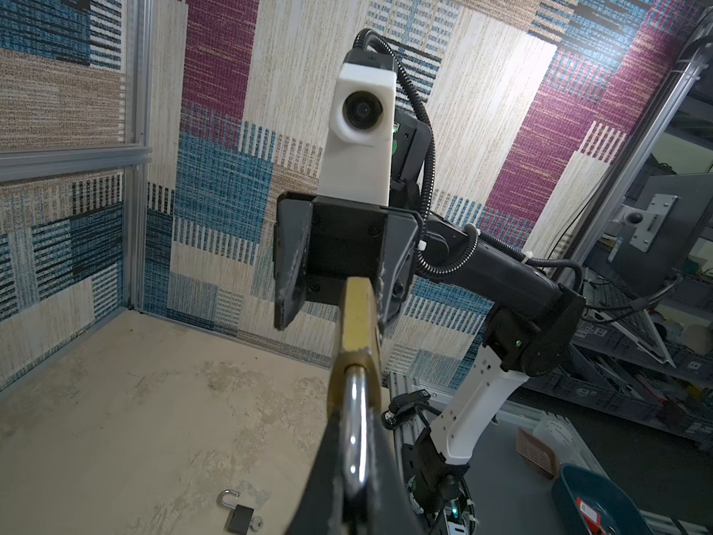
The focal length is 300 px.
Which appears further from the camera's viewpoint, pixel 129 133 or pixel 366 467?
pixel 129 133

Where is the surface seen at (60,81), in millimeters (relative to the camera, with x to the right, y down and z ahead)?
(-475, -280, 472)

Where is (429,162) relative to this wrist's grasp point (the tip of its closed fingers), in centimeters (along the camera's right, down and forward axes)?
(6.6, -13.7, 17.3)

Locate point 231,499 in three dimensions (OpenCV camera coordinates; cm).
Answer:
(-20.2, 34.8, 49.3)

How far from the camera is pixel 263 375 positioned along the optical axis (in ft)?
2.37

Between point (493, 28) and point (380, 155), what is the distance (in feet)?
1.84

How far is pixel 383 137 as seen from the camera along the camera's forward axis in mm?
175

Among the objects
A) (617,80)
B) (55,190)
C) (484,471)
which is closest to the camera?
(55,190)

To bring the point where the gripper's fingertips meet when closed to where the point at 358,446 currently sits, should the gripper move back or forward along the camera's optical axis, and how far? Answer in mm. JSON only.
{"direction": "back", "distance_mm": 23}

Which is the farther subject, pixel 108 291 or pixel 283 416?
pixel 108 291

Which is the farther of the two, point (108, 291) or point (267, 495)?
point (108, 291)

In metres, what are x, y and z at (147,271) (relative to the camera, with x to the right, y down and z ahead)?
(-0.545, 0.010, 0.784)

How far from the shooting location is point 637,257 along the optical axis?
25.99 inches

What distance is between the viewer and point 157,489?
1.550 feet

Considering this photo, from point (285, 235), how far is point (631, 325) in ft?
2.63

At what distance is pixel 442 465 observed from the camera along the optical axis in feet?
1.69

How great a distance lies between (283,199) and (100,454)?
56.2 cm

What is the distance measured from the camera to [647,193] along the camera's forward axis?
73.0cm

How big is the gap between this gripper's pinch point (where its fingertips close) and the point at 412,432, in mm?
707

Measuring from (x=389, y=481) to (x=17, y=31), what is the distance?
665mm

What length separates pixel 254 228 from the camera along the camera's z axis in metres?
0.72

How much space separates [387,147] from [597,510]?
3.004ft

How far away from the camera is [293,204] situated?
0.606 ft

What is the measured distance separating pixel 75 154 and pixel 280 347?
1.936 feet

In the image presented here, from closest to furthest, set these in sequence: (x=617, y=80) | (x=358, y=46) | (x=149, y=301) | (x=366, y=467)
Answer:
(x=366, y=467), (x=358, y=46), (x=617, y=80), (x=149, y=301)

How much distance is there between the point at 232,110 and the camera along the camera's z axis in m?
0.62

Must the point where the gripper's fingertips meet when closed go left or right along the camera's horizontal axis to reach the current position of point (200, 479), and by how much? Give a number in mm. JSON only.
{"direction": "left", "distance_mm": 254}
